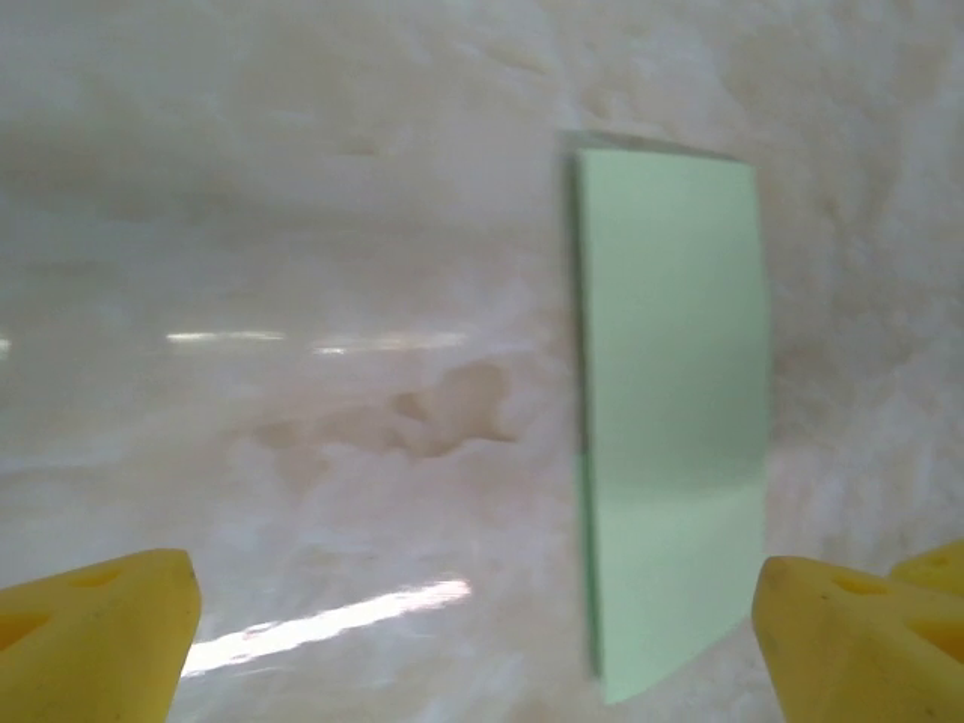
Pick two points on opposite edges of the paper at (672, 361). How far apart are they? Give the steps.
Real size ≈ 20.8 cm
Opposite edges: (662, 142), (687, 660)
Size in the image = sqrt((687 - 662)^2 + (660 - 142)^2) = 519 px
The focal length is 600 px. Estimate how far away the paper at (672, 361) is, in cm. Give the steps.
Distance = focal length * real size / size in the image = 600 * 20.8 / 519 = 24.0 cm
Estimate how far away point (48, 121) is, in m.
0.117
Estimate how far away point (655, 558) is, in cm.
23.1
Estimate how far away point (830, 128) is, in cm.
27.1
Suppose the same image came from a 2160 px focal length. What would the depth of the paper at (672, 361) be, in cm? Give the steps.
Distance = focal length * real size / size in the image = 2160 * 20.8 / 519 = 86.6 cm
